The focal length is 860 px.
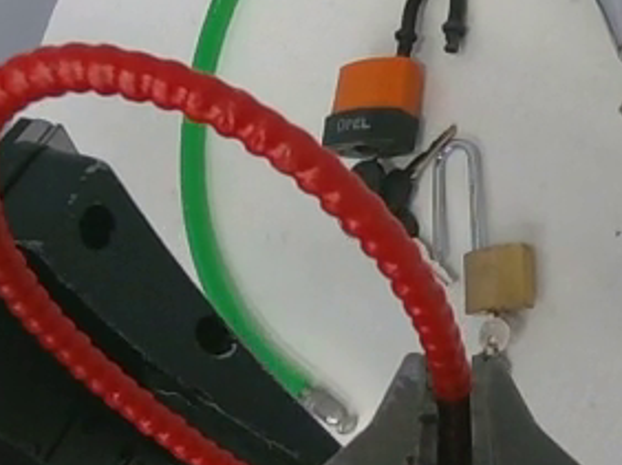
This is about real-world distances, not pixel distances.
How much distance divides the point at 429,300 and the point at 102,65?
51 millimetres

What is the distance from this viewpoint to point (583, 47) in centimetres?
33.6

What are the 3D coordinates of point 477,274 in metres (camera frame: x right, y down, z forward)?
(0.067, 0.017, 0.342)

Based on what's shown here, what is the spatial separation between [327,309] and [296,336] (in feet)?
0.08

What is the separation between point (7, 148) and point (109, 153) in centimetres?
43.2

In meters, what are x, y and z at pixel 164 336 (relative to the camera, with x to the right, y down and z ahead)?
(-0.026, 0.019, 0.163)

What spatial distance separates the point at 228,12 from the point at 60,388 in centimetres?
37.7

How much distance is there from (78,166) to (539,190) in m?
0.23

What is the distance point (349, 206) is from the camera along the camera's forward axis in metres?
0.11

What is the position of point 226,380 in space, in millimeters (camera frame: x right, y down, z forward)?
(-16, 29, 169)

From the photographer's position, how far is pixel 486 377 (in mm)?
125

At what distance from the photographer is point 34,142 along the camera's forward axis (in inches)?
6.28

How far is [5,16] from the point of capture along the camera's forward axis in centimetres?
73.4

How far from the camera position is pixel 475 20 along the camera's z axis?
0.38 m

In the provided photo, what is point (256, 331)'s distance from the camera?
0.45m

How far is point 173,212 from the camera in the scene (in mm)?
521

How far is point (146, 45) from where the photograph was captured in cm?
57.0
